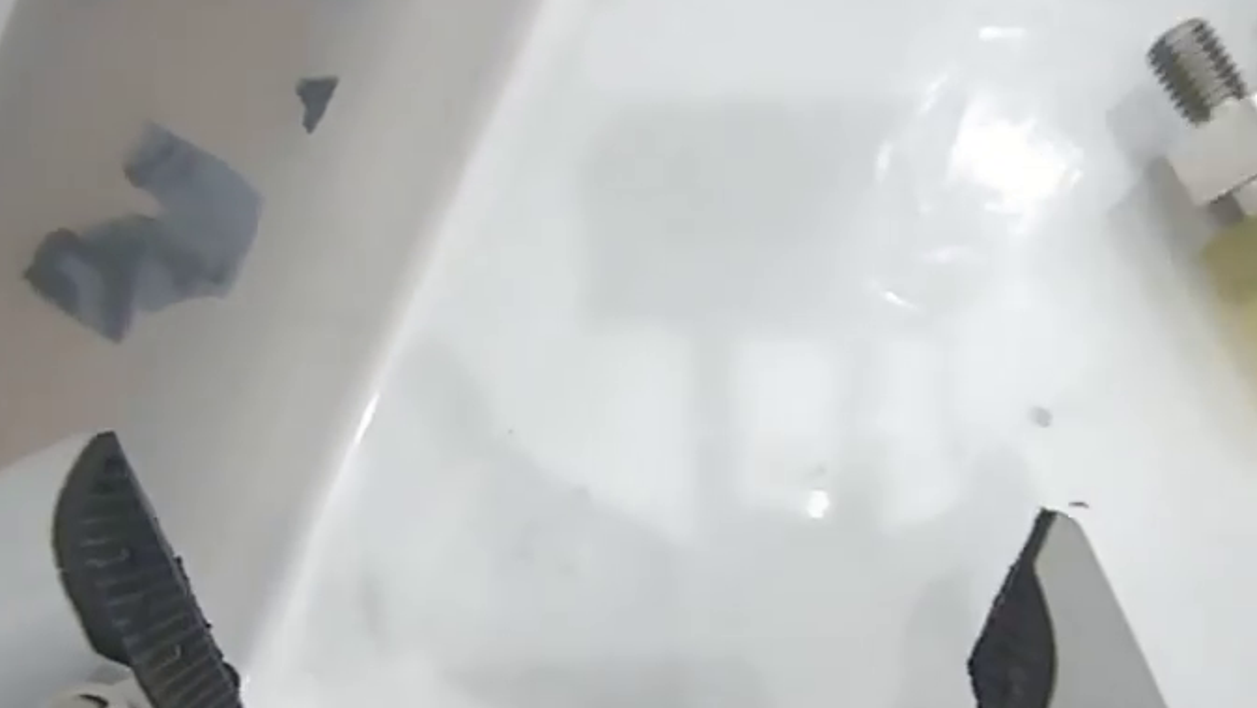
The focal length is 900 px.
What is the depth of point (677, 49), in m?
0.16
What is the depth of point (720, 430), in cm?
16.3
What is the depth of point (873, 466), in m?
0.16
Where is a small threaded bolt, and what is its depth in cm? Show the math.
Pixel: (1190, 64)
Endpoints: (1170, 29), (1219, 106)
Size in pixels = √((1219 − 1170)² + (106 − 29)²) = 91 px
True size ≈ 1.4 cm
Distance = focal length × true size ÷ size in pixels = 900 × 1.4 ÷ 91 = 13.8 cm
